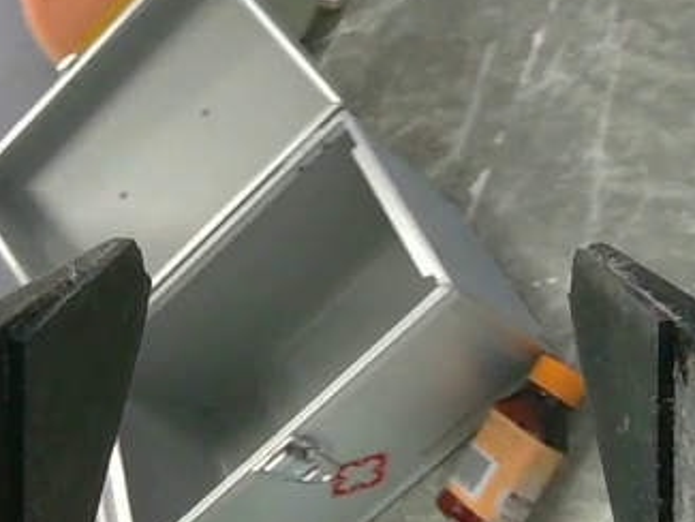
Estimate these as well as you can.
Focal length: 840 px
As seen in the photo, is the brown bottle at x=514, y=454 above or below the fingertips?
The brown bottle at x=514, y=454 appears below the fingertips in the photo.
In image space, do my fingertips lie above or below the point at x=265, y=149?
The fingertips appear below the point at x=265, y=149 in the picture.
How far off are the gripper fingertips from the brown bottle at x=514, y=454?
The brown bottle at x=514, y=454 is 12 in away.
